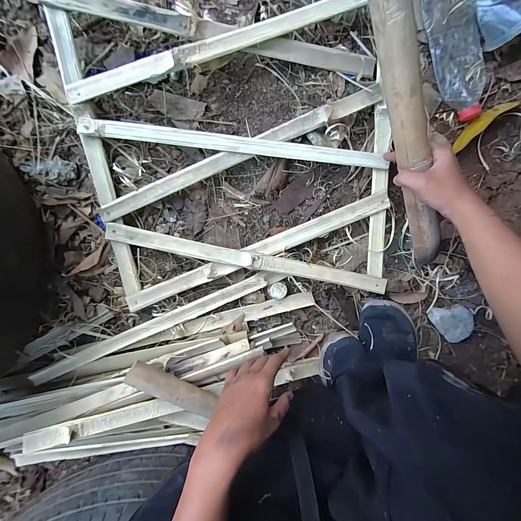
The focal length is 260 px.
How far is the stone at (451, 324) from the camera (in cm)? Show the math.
Edge pixels: (428, 317), (473, 317)
Actual size ~ 9.0 cm
Size in the image = 473 - 428 = 45 px
Depth = focal length * actual size / size in the image = 260 * 9.0 / 45 = 52.0 cm
